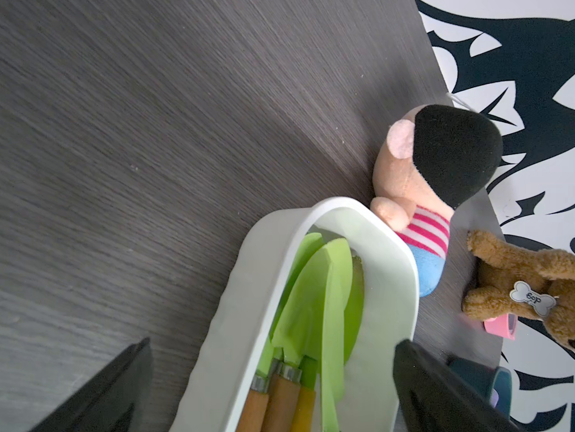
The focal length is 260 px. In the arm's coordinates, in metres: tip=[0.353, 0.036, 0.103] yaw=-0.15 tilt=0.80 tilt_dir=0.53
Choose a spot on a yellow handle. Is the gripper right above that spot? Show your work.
Yellow handle: at (302, 428)
Where the gripper would land: (182, 298)
Gap right in the picture ≈ 0.068 m
Gap up in the picture ≈ -0.087 m
Picture right, in the arm's axes = (cos(yaw), sin(yaw)) = (cos(-0.15), sin(-0.15)) = (0.989, -0.149)
Picture up, in the arm's axes = (-sin(yaw), cos(yaw)) = (0.149, 0.989)
Move = gap right × picture right + gap up × picture up = 0.068 × (0.989, -0.149) + (-0.087) × (0.149, 0.989) = (0.054, -0.096) m
Goal = tip + move = (0.353, 0.036) + (0.054, -0.096) = (0.407, -0.060) m
Length of the move = √(0.054² + (-0.096)²) = 0.110 m
Lined up (within 0.02 m)? 0.110 ≥ 0.02, so no
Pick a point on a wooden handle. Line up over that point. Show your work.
Wooden handle: at (254, 408)
Where the gripper would land: (182, 298)
Gap right in the picture ≈ 0.035 m
Gap up in the picture ≈ -0.064 m
Picture right, in the arm's axes = (cos(yaw), sin(yaw)) = (cos(-0.15), sin(-0.15)) = (0.989, -0.149)
Picture up, in the arm's axes = (-sin(yaw), cos(yaw)) = (0.149, 0.989)
Move = gap right × picture right + gap up × picture up = 0.035 × (0.989, -0.149) + (-0.064) × (0.149, 0.989) = (0.025, -0.069) m
Goal = tip + move = (0.353, 0.036) + (0.025, -0.069) = (0.378, -0.033) m
Length of the move = √(0.025² + (-0.069)²) = 0.073 m
Already lined up (within 0.02 m)? 0.073 ≥ 0.02, so no
